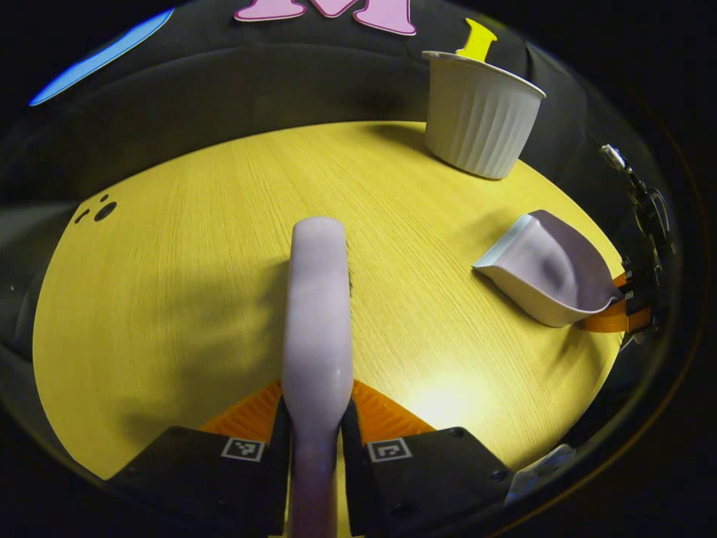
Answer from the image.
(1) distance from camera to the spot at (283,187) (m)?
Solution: 0.270m, roughly.
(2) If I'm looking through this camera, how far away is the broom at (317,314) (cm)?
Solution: Somewhere near 11.5cm.
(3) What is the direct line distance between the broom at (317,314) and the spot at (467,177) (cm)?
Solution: Close to 37.5cm.
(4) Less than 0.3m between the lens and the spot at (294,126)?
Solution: No.
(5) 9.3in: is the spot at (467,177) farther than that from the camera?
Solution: Yes.
